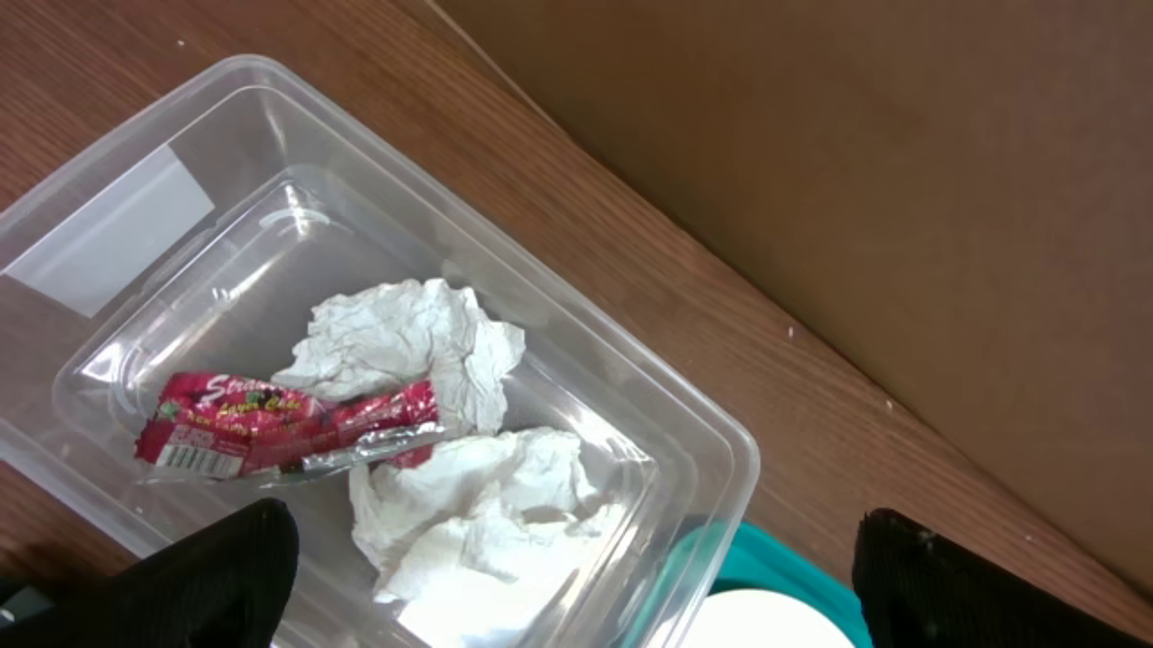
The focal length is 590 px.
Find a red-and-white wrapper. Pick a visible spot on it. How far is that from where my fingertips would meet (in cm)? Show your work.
Where the fingertips would meet: at (573, 532), depth ≈ 9.5 cm
Red-and-white wrapper: at (238, 425), depth ≈ 28.8 cm
Forward = object depth - fingertip depth = 28.8 - 9.5 = 19.3 cm
Right of the fingertips ≈ -16.8 cm
Down from the fingertips ≈ 1.6 cm
Distance = √(forward² + right² + down²) = √(19.3² + (-16.8)² + 1.6²) = 25.6 cm
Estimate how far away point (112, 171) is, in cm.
24.6
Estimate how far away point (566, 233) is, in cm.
40.6
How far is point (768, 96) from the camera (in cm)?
31.0
